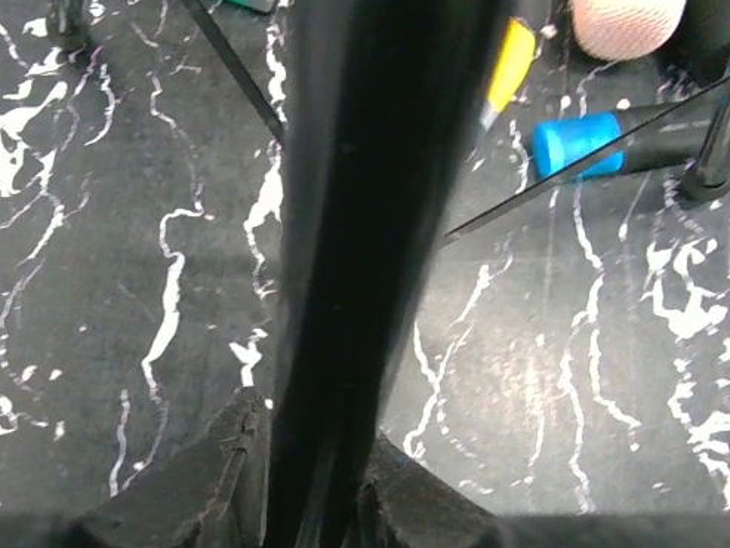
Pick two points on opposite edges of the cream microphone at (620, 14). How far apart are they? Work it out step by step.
True span ≈ 4.3 cm
Edge pixels: (572, 14), (681, 14)
Apparent span = 681 − 572 = 109 px
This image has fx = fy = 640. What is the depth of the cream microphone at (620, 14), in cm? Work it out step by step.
Distance = focal length × true span ÷ apparent span = 640 × 4.3 ÷ 109 = 25.2 cm
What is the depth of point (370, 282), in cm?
6.4
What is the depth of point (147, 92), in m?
0.294
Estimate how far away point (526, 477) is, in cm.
26.6
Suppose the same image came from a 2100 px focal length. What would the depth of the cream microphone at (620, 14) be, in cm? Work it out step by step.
Distance = focal length × true span ÷ apparent span = 2100 × 4.3 ÷ 109 = 82.8 cm
